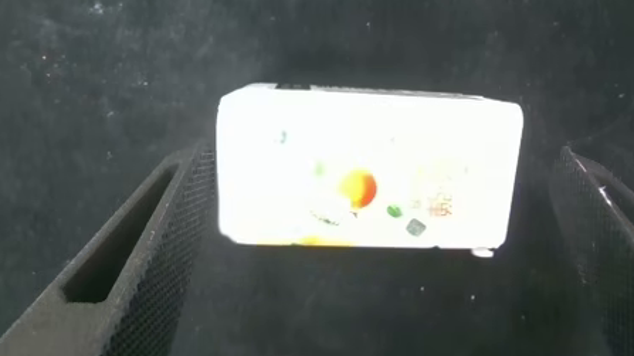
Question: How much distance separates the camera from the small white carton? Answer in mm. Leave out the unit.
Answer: 119

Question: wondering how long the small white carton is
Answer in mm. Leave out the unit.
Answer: 79

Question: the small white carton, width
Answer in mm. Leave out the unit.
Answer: 42

